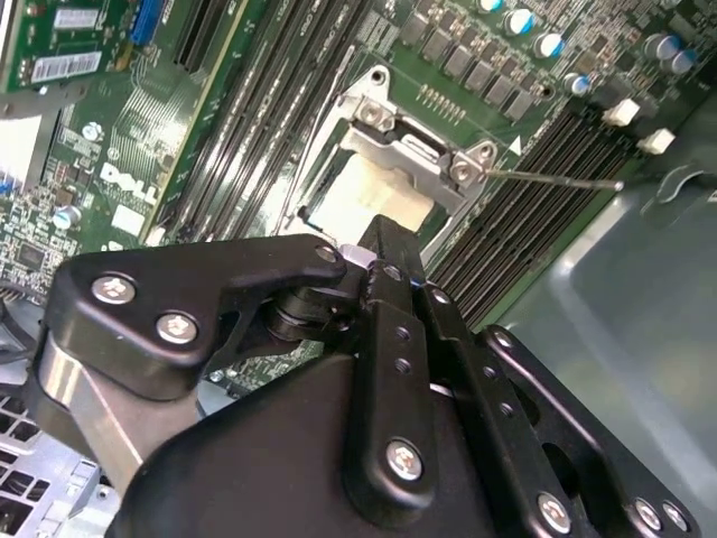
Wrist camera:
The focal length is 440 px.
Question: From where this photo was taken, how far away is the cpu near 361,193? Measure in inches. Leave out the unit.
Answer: 7.7

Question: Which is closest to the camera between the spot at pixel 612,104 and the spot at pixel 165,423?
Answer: spot at pixel 165,423

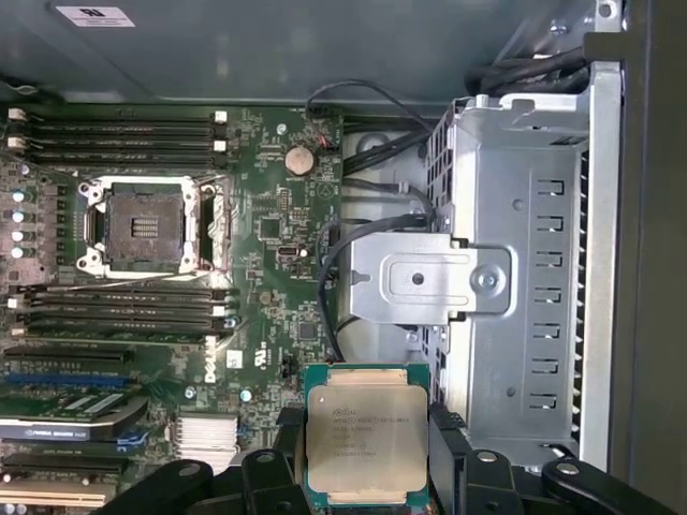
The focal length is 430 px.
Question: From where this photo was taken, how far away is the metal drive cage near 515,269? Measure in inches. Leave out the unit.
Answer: 8.9

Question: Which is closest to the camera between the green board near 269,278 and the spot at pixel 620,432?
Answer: spot at pixel 620,432

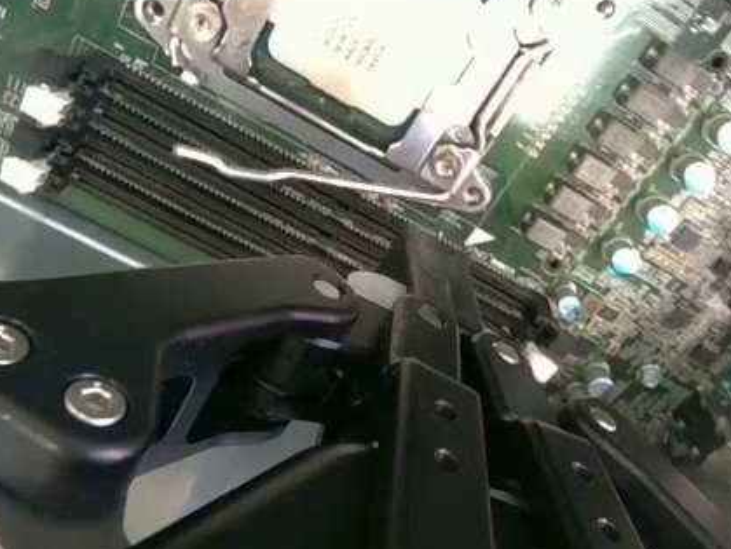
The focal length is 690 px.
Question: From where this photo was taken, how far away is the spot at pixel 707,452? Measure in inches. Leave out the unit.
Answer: 8.1

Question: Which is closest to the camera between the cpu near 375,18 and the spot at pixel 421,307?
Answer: spot at pixel 421,307

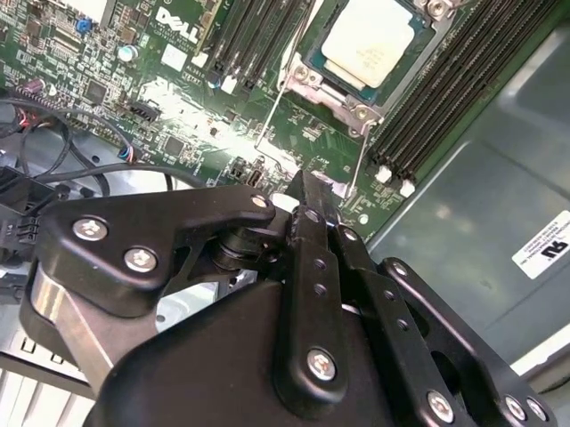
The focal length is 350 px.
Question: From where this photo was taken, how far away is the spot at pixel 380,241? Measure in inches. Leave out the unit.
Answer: 10.8

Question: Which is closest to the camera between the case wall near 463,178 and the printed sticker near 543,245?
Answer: printed sticker

